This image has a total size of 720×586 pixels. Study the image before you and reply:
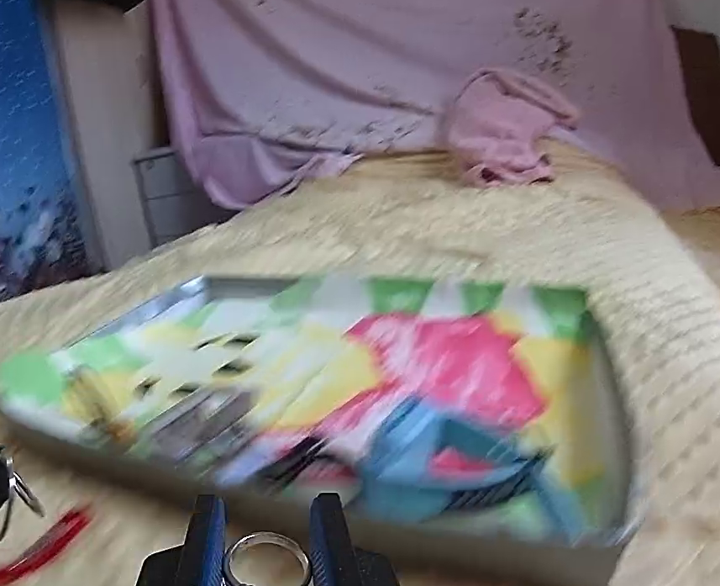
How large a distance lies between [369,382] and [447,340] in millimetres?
76

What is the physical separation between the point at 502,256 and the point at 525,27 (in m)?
1.229

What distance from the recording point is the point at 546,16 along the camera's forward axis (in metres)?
1.403

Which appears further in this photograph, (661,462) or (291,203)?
(291,203)

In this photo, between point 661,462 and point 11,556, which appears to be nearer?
point 11,556

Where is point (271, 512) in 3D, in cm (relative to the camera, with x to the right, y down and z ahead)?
(-3.3, 8.7, 19.0)

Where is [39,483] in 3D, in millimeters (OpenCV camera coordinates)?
(-170, 99, 224)

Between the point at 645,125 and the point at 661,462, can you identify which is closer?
the point at 661,462

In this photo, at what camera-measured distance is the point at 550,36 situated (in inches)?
55.60

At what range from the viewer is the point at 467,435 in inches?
8.78

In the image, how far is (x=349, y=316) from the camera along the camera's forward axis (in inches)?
16.37

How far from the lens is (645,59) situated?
4.384ft

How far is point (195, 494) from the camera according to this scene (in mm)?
203

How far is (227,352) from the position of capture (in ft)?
1.245

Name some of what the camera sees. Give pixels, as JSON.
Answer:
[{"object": "hoops", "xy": [19, 493]}, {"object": "silver ring", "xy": [266, 574]}]

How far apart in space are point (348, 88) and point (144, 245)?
792mm

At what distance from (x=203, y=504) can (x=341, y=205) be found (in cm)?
86.2

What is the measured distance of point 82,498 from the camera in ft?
0.700
